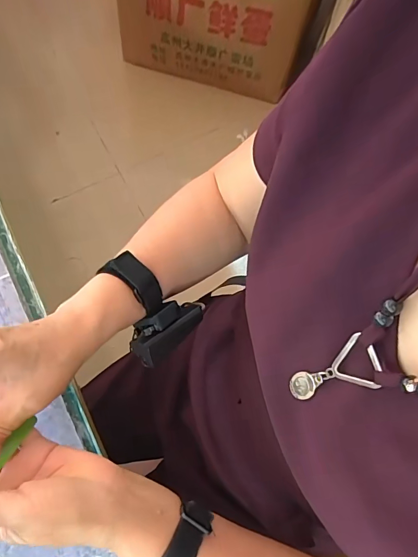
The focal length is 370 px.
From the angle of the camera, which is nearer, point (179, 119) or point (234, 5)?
point (234, 5)

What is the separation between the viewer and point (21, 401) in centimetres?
22.9

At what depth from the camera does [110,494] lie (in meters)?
0.219

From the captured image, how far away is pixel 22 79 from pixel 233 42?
810 mm

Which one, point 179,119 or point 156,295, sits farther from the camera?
point 179,119

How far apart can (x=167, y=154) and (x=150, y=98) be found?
0.218 metres

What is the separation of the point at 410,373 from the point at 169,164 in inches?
52.65

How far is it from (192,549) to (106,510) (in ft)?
0.229

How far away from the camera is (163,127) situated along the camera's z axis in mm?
1484

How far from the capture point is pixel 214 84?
4.857ft

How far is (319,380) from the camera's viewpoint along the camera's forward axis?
0.771 feet

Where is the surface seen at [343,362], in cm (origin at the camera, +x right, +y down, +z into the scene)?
(7.6, 5.3, 22.2)

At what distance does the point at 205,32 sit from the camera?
4.560 feet

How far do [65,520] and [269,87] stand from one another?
150.7cm

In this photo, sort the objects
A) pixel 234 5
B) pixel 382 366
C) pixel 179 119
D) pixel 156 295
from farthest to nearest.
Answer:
pixel 179 119
pixel 234 5
pixel 156 295
pixel 382 366

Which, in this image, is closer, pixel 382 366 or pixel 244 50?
pixel 382 366

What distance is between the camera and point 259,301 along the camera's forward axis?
0.272 meters

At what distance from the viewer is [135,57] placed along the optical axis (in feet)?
5.149

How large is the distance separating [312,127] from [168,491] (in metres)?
0.260

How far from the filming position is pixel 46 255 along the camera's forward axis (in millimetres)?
1144

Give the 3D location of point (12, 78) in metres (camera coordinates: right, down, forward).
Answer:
(-0.771, -0.727, 1.534)

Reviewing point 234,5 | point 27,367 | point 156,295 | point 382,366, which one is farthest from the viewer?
point 234,5

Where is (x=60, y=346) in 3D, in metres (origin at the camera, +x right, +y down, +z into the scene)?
(-0.110, 0.052, 0.253)
